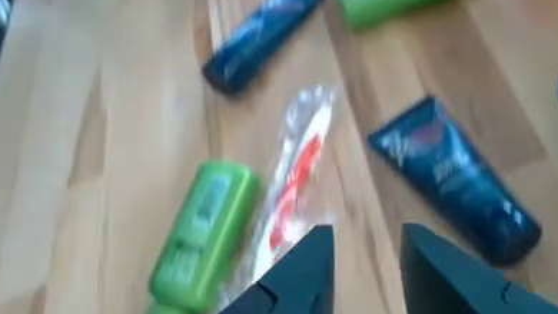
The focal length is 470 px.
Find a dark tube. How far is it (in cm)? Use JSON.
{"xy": [452, 178], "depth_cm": 21.3}
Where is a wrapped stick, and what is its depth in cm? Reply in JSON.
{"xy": [296, 161], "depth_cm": 26.1}
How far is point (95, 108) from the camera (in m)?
0.36
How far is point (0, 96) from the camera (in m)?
0.41
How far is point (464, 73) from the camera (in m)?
0.26
